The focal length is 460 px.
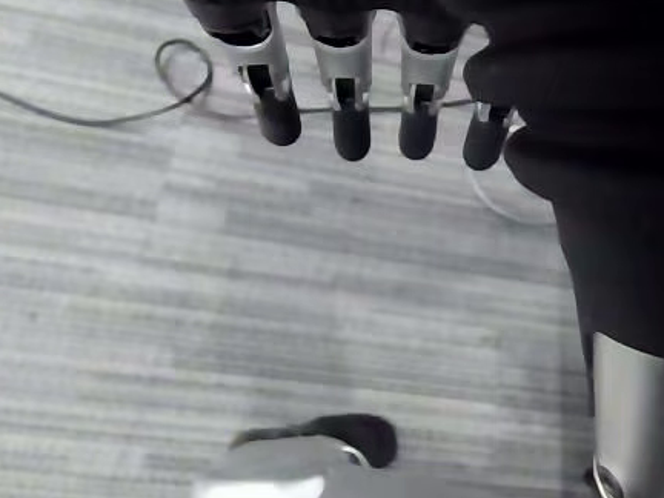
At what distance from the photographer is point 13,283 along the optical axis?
0.60 metres

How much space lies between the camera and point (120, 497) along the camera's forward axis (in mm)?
537

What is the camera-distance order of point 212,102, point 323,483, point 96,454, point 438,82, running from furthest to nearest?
point 212,102
point 96,454
point 323,483
point 438,82

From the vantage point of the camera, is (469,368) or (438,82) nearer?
(438,82)

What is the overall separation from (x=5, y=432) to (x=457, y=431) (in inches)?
20.51

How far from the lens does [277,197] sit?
0.66 metres

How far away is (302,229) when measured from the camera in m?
0.65

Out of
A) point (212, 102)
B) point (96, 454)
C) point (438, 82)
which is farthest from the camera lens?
point (212, 102)

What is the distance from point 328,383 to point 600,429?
1.757 feet

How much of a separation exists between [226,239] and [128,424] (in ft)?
0.81

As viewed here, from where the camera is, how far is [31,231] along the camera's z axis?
0.61m

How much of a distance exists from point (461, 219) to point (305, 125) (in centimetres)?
27.2

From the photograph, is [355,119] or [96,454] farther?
[96,454]

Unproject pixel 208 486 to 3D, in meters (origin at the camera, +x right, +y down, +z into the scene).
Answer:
(-0.070, 0.136, 0.275)

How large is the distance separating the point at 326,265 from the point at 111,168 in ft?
1.02

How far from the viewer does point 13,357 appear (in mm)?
572

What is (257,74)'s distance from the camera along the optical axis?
13.8cm

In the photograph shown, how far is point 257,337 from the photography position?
0.60m

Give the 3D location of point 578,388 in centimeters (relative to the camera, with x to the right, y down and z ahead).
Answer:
(35.0, 19.8, 62.1)

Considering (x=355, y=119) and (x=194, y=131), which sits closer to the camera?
(x=355, y=119)

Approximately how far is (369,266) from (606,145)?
590 millimetres

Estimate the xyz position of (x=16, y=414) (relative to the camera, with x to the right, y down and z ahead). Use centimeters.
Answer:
(-34.6, 18.3, 55.4)

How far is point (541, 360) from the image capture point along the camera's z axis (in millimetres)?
626
